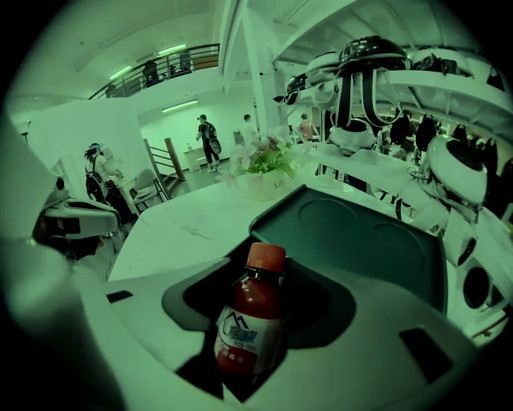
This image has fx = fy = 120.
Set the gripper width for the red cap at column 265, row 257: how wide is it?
2.0 centimeters
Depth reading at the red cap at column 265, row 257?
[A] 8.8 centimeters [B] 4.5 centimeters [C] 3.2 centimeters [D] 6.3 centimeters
A
